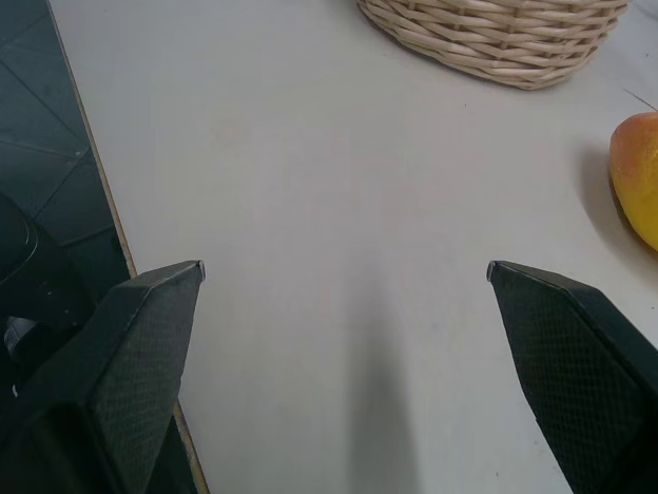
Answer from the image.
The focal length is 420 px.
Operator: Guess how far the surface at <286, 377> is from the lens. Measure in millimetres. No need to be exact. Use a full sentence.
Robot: From where the picture was taken, the surface at <286, 377> is about 140 millimeters away.
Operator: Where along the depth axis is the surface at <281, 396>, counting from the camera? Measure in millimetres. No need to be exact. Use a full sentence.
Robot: Along the camera's viewing axis, the surface at <281, 396> is 136 millimeters out.
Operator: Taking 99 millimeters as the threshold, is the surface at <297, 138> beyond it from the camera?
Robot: yes
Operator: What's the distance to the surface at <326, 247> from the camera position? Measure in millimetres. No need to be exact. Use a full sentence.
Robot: Measured from the camera, the surface at <326, 247> is 178 millimeters away.
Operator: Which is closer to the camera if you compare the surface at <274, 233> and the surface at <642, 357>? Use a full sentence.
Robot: Between the surface at <274, 233> and the surface at <642, 357>, the one more in the foreground is the surface at <642, 357>.
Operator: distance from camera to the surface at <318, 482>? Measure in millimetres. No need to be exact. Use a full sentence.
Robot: The estimated depth of the surface at <318, 482> from the camera is 122 millimeters.
